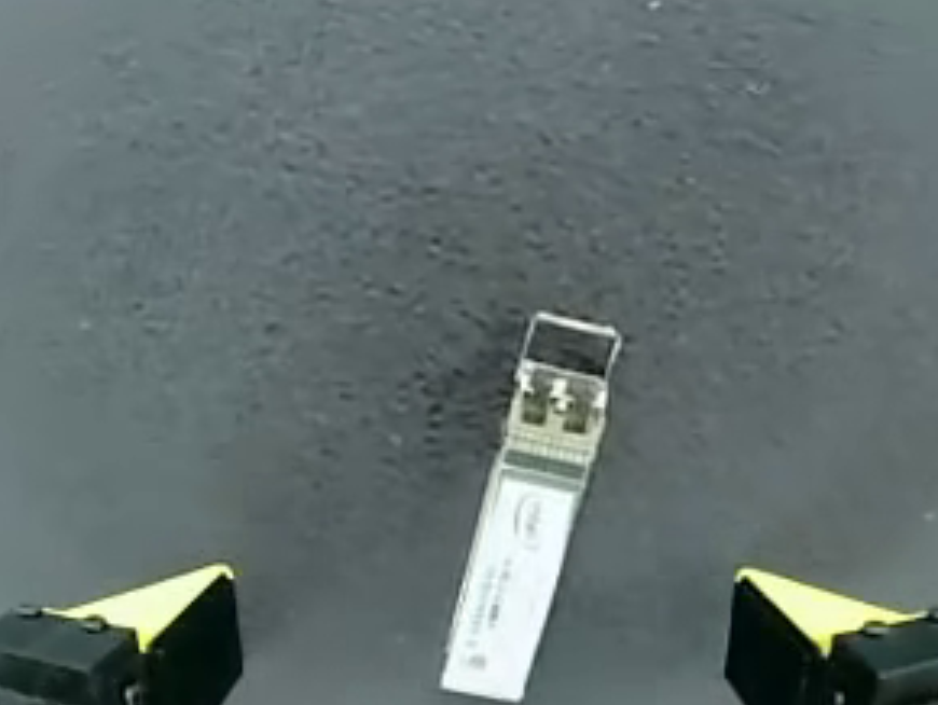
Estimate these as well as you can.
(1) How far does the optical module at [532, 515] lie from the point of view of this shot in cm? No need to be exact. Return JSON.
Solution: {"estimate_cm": 10}
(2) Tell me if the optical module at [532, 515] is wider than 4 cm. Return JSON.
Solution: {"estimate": false}
